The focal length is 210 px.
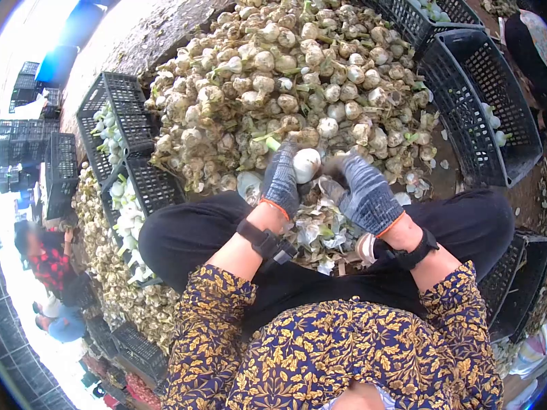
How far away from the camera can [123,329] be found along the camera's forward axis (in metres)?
1.095

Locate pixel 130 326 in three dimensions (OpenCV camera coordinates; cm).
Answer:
(-111.5, 93.7, 113.7)

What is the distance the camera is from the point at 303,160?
12.09 inches

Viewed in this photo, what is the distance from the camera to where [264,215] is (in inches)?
11.70

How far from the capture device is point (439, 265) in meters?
0.215

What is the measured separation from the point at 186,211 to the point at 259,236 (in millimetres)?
136

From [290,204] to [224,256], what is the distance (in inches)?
4.73

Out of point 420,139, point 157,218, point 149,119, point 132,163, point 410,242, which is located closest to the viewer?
point 410,242

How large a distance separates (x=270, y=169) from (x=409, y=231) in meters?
0.218

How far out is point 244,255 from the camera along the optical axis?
0.287 metres

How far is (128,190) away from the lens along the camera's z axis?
0.613 metres

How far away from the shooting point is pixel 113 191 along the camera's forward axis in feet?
2.159

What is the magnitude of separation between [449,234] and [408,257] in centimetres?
7.8

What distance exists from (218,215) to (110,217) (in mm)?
708

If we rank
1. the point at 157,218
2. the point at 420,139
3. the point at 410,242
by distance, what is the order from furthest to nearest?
1. the point at 420,139
2. the point at 157,218
3. the point at 410,242

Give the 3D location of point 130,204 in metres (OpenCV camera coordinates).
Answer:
(-0.498, -0.001, 0.610)

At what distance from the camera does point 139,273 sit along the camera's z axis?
26.63 inches

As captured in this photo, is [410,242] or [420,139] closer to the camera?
[410,242]

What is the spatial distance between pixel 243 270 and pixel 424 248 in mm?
256

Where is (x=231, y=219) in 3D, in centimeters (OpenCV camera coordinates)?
(-7.6, 2.6, 37.7)

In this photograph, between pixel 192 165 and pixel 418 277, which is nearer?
pixel 418 277

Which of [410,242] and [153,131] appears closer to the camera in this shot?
[410,242]

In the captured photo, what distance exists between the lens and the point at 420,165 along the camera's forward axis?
54.8cm
